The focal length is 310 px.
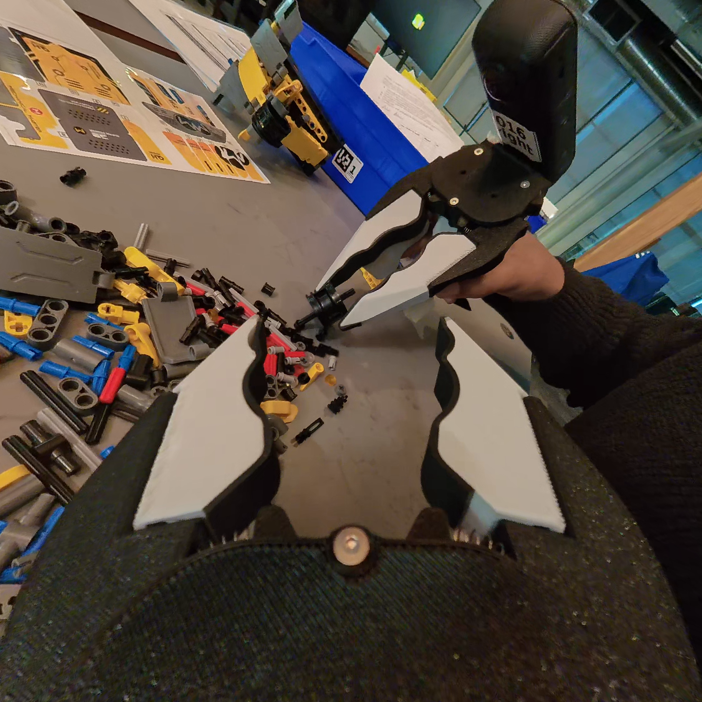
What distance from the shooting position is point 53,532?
58mm

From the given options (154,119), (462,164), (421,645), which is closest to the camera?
(421,645)

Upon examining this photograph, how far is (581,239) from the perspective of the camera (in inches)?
184.95

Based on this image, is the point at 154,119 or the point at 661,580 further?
the point at 154,119

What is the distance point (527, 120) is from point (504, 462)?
0.185 m

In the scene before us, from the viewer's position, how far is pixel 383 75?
520 millimetres

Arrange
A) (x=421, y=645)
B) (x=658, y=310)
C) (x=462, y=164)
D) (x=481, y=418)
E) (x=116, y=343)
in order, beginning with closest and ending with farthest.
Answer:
1. (x=421, y=645)
2. (x=481, y=418)
3. (x=116, y=343)
4. (x=462, y=164)
5. (x=658, y=310)

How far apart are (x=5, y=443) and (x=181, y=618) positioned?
11.1cm

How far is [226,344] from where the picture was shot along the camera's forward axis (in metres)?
0.111

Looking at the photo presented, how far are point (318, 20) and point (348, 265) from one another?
2116 millimetres

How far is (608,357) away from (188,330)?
1.151ft

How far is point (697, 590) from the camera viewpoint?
14.4 centimetres

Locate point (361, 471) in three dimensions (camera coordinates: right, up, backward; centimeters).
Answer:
(0.6, -7.4, -19.1)

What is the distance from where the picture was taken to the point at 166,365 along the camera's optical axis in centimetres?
14.8

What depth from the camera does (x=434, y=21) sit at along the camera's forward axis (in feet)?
12.737

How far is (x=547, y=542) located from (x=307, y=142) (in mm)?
390

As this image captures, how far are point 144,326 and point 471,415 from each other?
15.3 centimetres

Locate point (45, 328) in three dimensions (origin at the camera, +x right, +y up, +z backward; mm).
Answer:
(-124, 9, -128)

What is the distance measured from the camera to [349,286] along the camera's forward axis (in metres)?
0.305

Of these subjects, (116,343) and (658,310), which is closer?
(116,343)

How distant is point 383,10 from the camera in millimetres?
3987

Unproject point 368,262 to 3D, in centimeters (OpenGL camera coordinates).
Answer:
(1.4, 6.8, -23.6)
